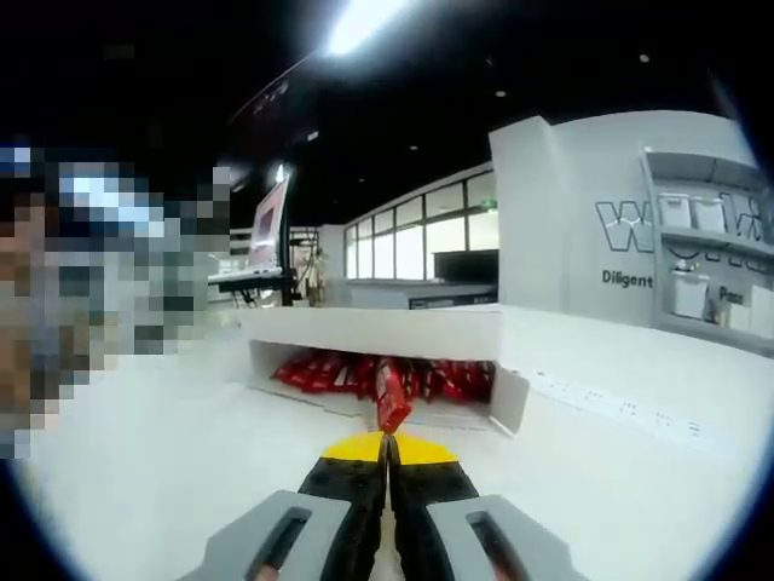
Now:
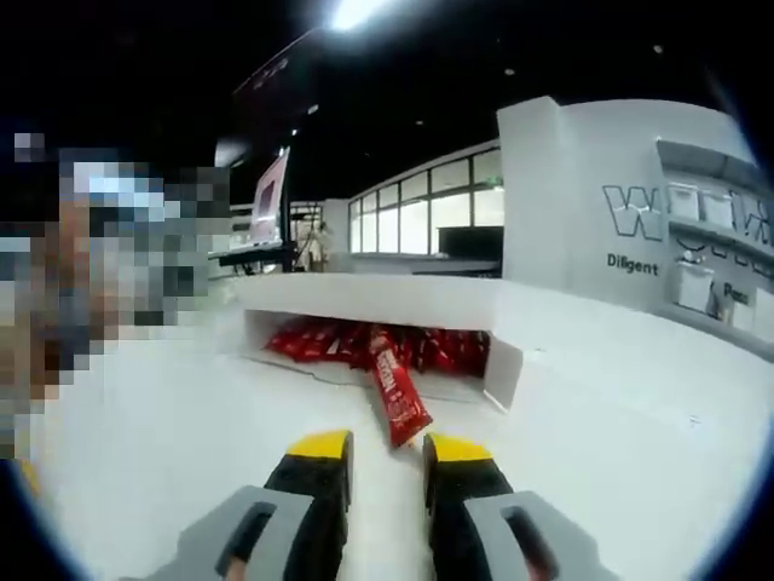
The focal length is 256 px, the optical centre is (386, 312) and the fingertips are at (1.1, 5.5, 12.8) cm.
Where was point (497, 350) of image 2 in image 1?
[502, 377]
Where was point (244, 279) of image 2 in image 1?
[245, 307]
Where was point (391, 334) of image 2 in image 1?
[397, 366]
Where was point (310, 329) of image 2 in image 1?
[316, 361]
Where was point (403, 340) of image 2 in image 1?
[410, 372]
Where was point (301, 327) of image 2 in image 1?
[308, 359]
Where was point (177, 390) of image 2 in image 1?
[183, 418]
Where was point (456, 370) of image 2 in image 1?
[463, 399]
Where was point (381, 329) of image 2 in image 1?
[387, 361]
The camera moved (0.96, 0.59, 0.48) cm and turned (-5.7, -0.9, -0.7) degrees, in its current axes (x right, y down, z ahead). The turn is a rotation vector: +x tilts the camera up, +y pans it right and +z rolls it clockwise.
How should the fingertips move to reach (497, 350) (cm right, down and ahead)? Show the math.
Match in image 1: (502, 377)
Lens distortion: small
With the camera's turn undone = (502, 377) rotated by (5.7, 0.9, 0.7) degrees = (504, 352)
Shift in x = 504 − 497 = 7 px, too small to triangulate
Depth by eye ≈ 17.0 cm
Right of the camera ≈ 8.0 cm
Down from the camera ≈ 2.7 cm
Offset = (right, down, depth) − fingertips = (8.0, 2.7, 17.0) − (1.1, 5.5, 12.8) = (6.9, -2.8, 4.2) cm
If I closed now, would that point be between the fingertips? no
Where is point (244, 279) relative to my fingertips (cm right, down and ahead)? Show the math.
Match in image 1: (245, 307)
Lens distortion: too large to triangulate
Depth by eye ≈ 22.7 cm
Right of the camera ≈ -14.3 cm
Down from the camera ≈ -3.4 cm
Offset = (right, down, depth) − fingertips = (-14.3, -3.4, 22.7) − (1.1, 5.5, 12.8) = (-15.4, -8.9, 9.9) cm
If I closed now, would that point be between the fingertips? no
